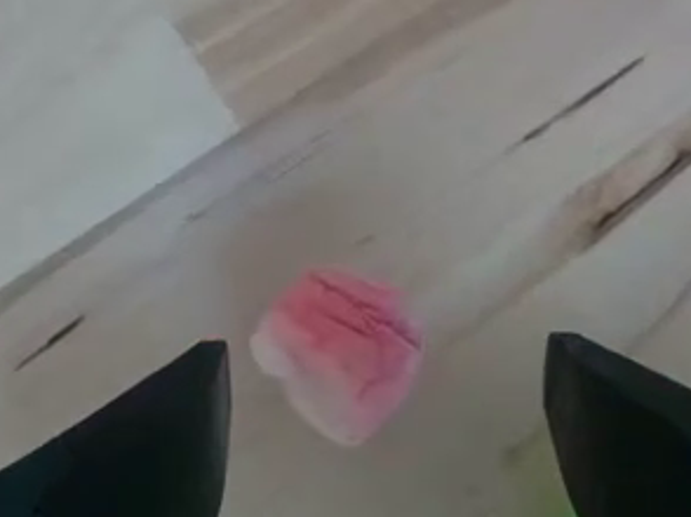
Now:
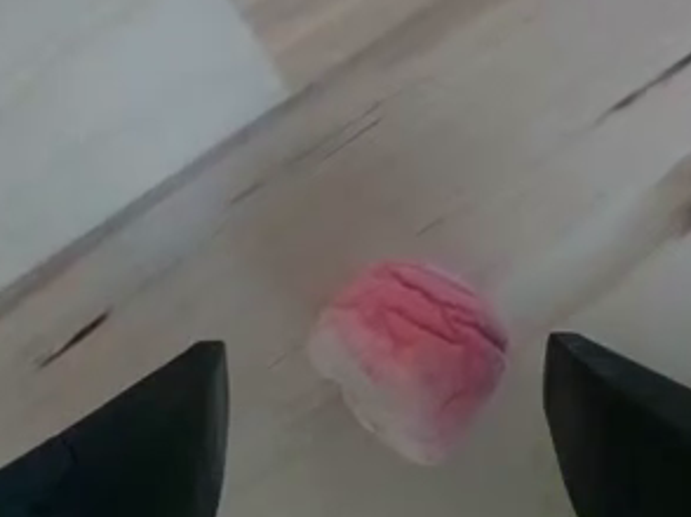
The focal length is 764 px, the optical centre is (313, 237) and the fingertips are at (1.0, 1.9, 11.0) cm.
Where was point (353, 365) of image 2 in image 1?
[285, 358]
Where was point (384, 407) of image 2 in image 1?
[311, 395]
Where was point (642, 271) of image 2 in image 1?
[552, 279]
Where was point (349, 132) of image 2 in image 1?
[292, 160]
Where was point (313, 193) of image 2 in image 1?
[261, 213]
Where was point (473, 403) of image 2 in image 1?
[387, 390]
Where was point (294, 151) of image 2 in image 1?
[245, 177]
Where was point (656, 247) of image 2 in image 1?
[563, 259]
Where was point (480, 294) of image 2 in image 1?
[398, 296]
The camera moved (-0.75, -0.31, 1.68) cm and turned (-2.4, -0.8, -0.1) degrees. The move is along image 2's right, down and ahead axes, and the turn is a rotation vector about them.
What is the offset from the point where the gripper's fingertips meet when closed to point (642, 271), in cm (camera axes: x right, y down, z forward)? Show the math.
Match in image 1: (552, 279)
Lens distortion: small
Corrected for the turn = (552, 279) rotated by (2.4, 0.8, 0.1) degrees = (563, 247)
Disparity in x = 563 - 642 = -79 px
Pixels from centre = 563 - 313 = 250 px
Depth = (focal length * move right - pixels from centre * move ahead) / disparity = (764 * (-0.75) - 250 * 1.68) / (-79) = (-573 - 420) / (-79) = -993 / (-79) = 12.6 cm
Right of the camera = (x - centre x) * depth / focal length = (642 - 313) * 12.6 / 764 = 5.4 cm
Down from the camera = (y - centre y) * depth / focal length = (271 - 237) * 12.6 / 764 = 0.6 cm
Offset = (right, down, depth) - fingertips = (5.4, 0.6, 12.6) - (1.0, 1.9, 11.0) = (4.4, -1.3, 1.6) cm
Would closing now pinch that exact spot? no
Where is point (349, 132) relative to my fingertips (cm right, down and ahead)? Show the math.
Match in image 1: (292, 160)
Lens distortion: small
Corrected for the turn = (292, 160) rotated by (2.4, 0.8, 0.1) degrees = (303, 128)
Disparity in x = 303 - 349 = -46 px
Pixels from centre = 303 - 313 = -10 px
Depth = (focal length * move right - pixels from centre * move ahead) / disparity = (764 * (-0.75) - (-10) * 1.68) / (-46) = (-573 - (-16.8)) / (-46) = -556.2 / (-46) = 12.1 cm
Right of the camera = (x - centre x) * depth / focal length = (349 - 313) * 12.1 / 764 = 0.6 cm
Down from the camera = (y - centre y) * depth / focal length = (132 - 237) * 12.1 / 764 = -1.7 cm
Offset = (right, down, depth) - fingertips = (0.6, -1.7, 12.1) - (1.0, 1.9, 11.0) = (-0.4, -3.6, 1.1) cm
Would closing now pinch that exact spot? no
